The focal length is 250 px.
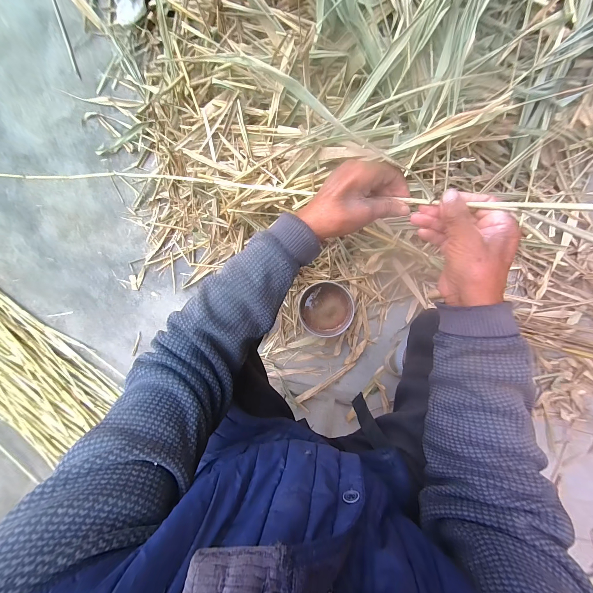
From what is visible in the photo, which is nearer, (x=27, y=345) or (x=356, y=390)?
(x=356, y=390)

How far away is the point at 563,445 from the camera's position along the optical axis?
699 mm

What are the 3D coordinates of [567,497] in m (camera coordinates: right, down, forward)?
(0.745, 0.551, 0.699)

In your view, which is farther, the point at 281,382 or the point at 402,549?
the point at 281,382

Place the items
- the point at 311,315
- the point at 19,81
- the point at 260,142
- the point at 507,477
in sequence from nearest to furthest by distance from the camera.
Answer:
1. the point at 507,477
2. the point at 260,142
3. the point at 311,315
4. the point at 19,81

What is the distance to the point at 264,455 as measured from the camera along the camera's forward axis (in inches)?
9.88

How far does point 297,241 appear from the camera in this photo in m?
0.285

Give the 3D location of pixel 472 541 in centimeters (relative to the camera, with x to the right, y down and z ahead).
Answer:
(16.0, 22.2, 23.1)

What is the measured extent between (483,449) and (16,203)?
1439 mm

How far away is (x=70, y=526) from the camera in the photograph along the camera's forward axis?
15.5cm

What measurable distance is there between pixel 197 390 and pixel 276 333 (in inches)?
22.66

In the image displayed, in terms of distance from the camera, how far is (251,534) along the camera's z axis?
176 mm

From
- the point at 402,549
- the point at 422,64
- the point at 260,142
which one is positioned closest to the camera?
the point at 402,549

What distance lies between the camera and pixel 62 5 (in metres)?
0.845

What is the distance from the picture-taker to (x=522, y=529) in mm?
228

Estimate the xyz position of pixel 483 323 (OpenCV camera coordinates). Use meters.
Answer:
(0.183, 0.027, 0.250)

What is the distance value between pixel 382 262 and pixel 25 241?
1.235 metres

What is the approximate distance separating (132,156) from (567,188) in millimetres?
1263

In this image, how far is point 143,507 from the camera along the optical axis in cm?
18.1

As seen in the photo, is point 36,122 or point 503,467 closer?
point 503,467

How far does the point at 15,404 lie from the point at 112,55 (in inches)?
48.70

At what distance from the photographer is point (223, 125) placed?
2.007 ft

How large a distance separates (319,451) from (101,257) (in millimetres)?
995
